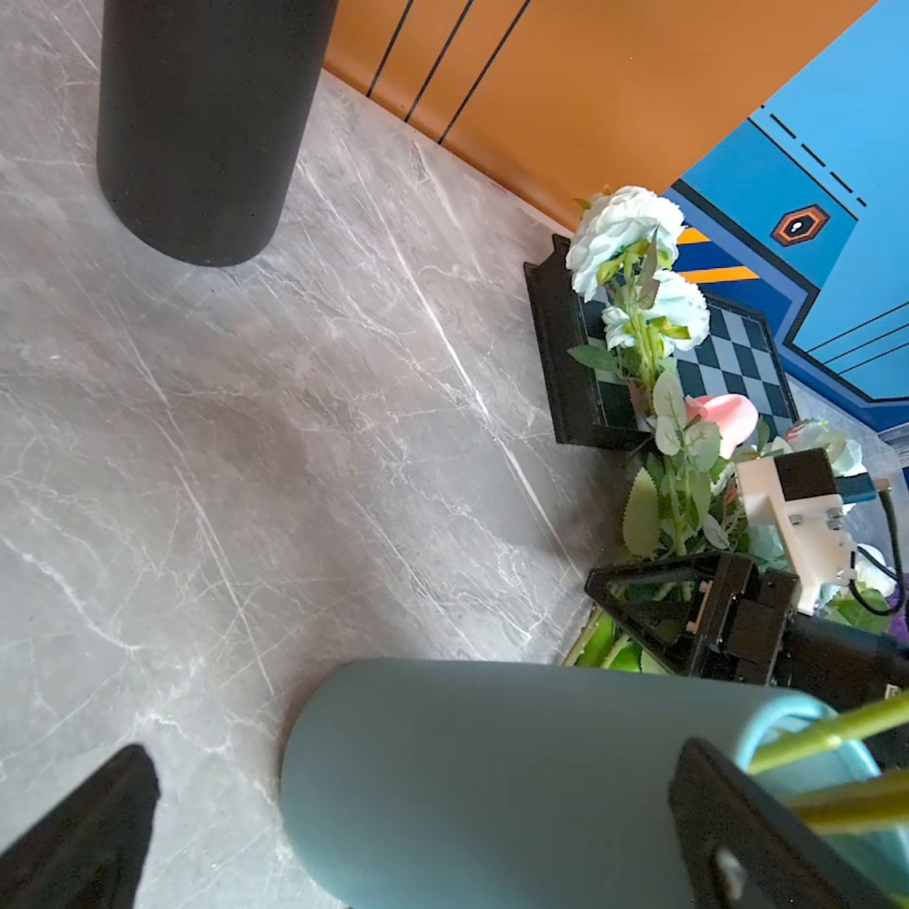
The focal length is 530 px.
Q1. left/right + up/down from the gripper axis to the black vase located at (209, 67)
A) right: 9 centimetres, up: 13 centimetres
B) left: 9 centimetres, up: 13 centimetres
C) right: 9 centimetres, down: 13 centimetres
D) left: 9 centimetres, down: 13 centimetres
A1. B

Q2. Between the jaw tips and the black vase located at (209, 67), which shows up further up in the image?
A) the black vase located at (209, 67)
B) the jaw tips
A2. A

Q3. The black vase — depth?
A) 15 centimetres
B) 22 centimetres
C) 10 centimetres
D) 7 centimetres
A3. B

